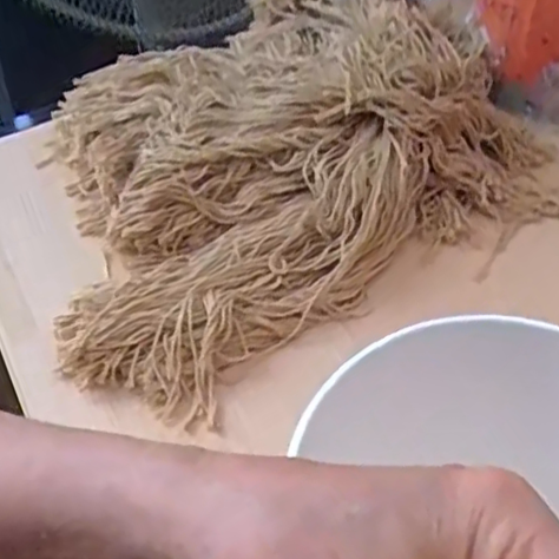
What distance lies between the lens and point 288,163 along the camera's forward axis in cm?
49.6

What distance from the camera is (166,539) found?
196mm

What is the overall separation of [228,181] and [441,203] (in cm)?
15.2

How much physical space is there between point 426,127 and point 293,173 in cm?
9.7

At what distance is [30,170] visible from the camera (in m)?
0.57

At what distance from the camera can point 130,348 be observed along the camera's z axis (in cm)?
43.4

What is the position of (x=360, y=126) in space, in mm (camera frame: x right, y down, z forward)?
(56, -106, 507)

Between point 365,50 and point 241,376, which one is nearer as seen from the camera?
point 241,376

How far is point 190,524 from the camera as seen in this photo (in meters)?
0.19

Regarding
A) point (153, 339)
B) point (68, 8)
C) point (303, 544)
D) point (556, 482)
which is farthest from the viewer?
point (68, 8)

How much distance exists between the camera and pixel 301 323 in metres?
0.46

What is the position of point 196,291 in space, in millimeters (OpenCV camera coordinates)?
(-52, 8, 454)

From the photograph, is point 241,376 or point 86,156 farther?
point 86,156

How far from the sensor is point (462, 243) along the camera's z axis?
0.51 metres

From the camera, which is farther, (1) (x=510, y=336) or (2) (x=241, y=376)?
(2) (x=241, y=376)

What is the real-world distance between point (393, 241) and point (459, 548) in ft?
1.07

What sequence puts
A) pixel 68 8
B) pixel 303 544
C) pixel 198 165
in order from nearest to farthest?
1. pixel 303 544
2. pixel 198 165
3. pixel 68 8

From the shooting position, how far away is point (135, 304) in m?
0.44

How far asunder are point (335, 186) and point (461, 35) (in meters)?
0.22

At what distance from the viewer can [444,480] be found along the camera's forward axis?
7.74 inches

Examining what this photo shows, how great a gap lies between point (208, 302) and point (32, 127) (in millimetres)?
247

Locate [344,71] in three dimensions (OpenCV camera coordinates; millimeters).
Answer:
(46, -146, 515)

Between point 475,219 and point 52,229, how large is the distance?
0.32m
